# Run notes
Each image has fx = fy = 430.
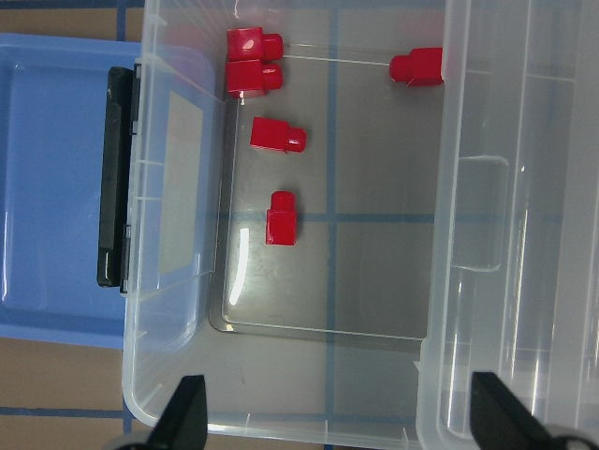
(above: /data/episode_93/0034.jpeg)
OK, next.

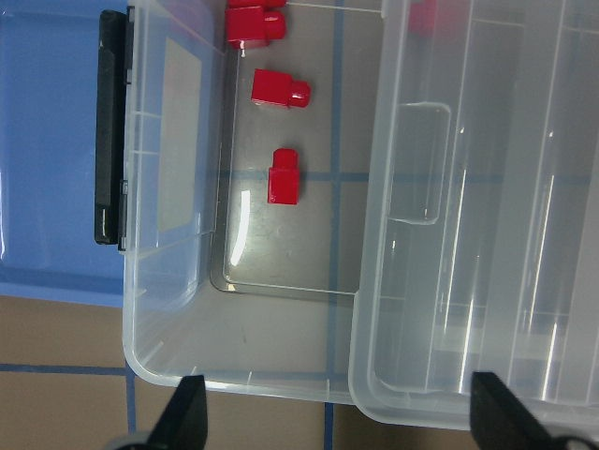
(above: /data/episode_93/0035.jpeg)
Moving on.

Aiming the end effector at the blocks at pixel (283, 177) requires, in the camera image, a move up.
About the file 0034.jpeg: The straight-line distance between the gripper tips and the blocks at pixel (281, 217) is 30 cm.
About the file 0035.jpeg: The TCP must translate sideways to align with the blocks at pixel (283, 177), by 3 cm to the left.
